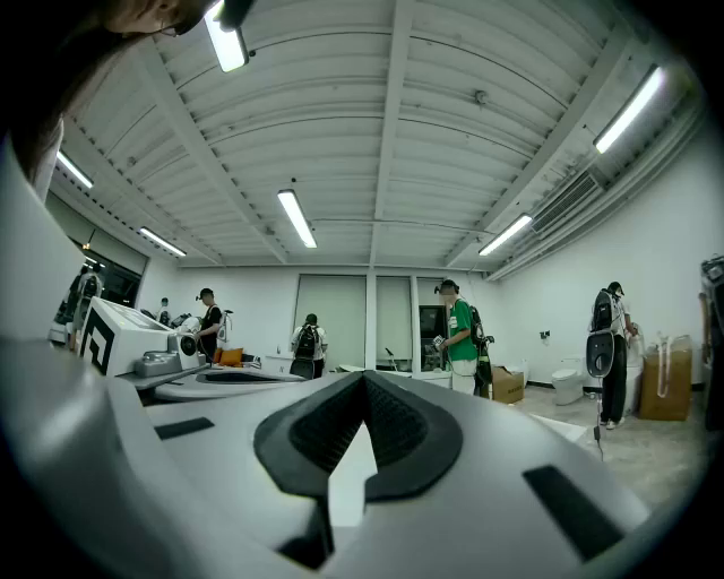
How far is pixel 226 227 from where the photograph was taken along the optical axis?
266.7 cm

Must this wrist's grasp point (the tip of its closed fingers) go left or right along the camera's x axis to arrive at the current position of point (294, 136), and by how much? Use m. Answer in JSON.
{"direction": "left", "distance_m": 0.695}

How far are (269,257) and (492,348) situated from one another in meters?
5.779

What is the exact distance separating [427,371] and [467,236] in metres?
2.950

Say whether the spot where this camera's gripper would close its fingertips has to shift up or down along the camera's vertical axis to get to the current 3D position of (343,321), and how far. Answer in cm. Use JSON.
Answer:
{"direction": "down", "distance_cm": 67.5}

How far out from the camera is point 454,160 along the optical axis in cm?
151.7

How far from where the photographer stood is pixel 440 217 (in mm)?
2492

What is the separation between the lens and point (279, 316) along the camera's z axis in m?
3.629

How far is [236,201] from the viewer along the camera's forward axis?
190.3 centimetres

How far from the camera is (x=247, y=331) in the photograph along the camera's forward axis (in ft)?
11.358

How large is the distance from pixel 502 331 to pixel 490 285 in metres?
1.224

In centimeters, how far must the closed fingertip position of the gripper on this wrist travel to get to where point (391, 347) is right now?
374.6

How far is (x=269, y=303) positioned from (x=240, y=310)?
0.816m

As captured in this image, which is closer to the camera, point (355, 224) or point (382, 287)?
point (355, 224)

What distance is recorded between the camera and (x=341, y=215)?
2.539 m

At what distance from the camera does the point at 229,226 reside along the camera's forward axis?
2.650 metres

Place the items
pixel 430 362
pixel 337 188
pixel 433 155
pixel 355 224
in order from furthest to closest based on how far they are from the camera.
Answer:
1. pixel 430 362
2. pixel 355 224
3. pixel 337 188
4. pixel 433 155

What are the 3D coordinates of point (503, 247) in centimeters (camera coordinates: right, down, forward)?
(300.4, -90.0, 303.5)

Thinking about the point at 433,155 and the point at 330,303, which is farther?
the point at 330,303

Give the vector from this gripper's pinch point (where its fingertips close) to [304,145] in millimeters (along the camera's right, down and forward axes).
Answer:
(-615, -1550, 1311)

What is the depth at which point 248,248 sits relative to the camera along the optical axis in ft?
11.292

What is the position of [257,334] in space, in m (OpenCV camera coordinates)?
(-2.453, 1.040, 3.470)

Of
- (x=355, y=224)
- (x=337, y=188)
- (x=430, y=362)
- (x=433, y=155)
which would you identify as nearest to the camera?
(x=433, y=155)

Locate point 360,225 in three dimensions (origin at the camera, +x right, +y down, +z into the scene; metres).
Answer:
(-0.073, -1.063, 2.771)

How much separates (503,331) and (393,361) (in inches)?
113.81

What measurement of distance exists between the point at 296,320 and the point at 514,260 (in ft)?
16.030
